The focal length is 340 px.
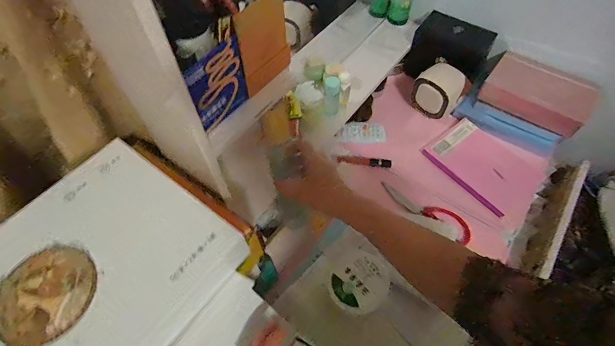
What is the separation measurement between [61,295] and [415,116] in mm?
718

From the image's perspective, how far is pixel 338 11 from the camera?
0.91 m

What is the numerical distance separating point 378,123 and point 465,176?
214 millimetres

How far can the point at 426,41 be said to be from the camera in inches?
31.47

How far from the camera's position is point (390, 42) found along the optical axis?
81.3cm

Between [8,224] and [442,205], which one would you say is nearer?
[8,224]

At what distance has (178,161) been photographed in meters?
0.45

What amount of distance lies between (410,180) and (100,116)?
538 millimetres

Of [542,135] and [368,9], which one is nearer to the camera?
[542,135]

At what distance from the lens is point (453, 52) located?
0.78m

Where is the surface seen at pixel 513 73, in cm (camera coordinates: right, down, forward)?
(44.6, -21.7, 74.6)

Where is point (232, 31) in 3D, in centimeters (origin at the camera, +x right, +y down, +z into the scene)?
(-7.4, -13.8, 33.8)

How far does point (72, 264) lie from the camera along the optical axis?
1.033 ft

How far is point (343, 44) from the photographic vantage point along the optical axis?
76.1cm

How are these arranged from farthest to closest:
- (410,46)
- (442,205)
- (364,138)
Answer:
(410,46) > (364,138) > (442,205)

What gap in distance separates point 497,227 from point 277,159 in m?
0.43

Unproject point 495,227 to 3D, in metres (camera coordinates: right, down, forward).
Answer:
(0.346, 0.100, 0.636)

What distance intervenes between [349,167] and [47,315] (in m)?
0.52

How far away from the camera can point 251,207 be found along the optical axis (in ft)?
1.78

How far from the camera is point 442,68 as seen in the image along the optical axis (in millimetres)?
731

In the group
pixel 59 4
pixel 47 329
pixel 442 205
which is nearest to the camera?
pixel 47 329

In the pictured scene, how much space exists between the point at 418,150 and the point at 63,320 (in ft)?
2.12

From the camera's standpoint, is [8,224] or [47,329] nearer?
[47,329]
